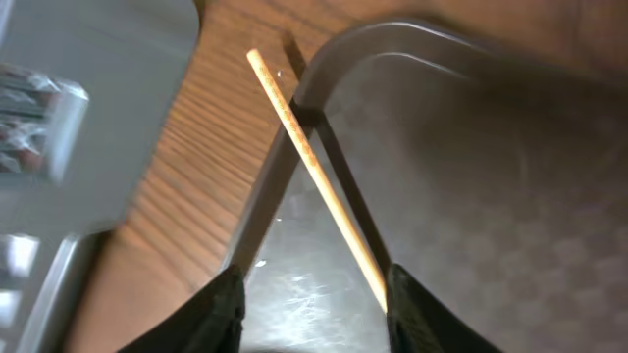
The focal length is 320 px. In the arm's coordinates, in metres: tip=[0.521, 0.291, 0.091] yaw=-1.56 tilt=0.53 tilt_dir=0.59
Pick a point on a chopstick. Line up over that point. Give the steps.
Chopstick: at (358, 246)
Where the gripper would land: (357, 240)
Offset right in the picture ≈ 0.001 m
Offset up in the picture ≈ -0.003 m
Picture right, in the arm's axes = (cos(yaw), sin(yaw)) = (cos(-1.56), sin(-1.56)) = (0.011, -1.000)
Picture up, in the arm's axes = (-sin(yaw), cos(yaw)) = (1.000, 0.011)
Move = offset right · picture right + offset up · picture up = 0.001 · (0.011, -1.000) + (-0.003) · (1.000, 0.011) = (-0.003, -0.001) m
Goal = tip + move = (0.521, 0.291) + (-0.003, -0.001) = (0.518, 0.290) m
Distance to move = √((-0.003)² + (-0.001)²) = 0.003 m
Lined up before the move (within 0.02 m)? 0.003 < 0.02, so yes
